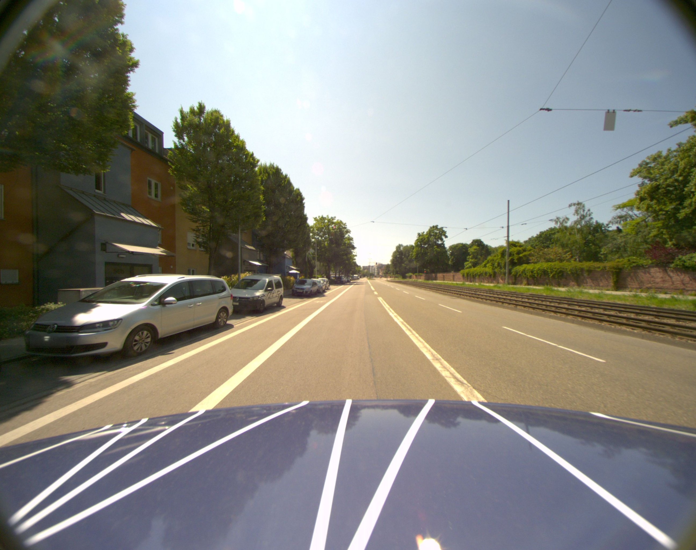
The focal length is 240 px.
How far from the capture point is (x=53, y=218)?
959 centimetres

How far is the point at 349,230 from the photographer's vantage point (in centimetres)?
5349

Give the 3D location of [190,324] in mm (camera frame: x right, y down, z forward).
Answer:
(-4292, 1249, 6601)

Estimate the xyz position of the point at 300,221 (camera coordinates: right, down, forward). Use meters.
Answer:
(-5.28, -5.96, 26.12)

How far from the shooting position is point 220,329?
7.96 metres

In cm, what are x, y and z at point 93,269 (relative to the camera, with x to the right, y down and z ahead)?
(-996, -32, 951)

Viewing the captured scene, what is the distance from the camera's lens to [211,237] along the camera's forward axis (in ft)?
57.3

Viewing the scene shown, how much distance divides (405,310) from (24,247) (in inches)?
597

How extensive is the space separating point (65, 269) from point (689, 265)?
33.6 m

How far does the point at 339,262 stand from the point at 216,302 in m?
56.0

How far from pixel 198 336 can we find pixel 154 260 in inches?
293

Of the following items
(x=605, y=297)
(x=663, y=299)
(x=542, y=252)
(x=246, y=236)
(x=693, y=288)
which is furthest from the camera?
(x=542, y=252)

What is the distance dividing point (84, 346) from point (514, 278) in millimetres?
39217

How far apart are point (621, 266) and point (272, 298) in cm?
2714

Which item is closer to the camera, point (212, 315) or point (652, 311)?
point (212, 315)

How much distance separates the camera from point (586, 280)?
2288cm

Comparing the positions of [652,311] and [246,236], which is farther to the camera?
[246,236]

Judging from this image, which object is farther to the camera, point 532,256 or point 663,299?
point 532,256

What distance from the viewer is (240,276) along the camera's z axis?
59.0 ft

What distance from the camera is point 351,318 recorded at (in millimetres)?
9144

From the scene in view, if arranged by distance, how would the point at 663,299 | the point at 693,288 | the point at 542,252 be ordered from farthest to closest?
the point at 542,252 > the point at 693,288 > the point at 663,299

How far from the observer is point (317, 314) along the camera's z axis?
11.2 meters

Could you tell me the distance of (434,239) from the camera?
74992 millimetres
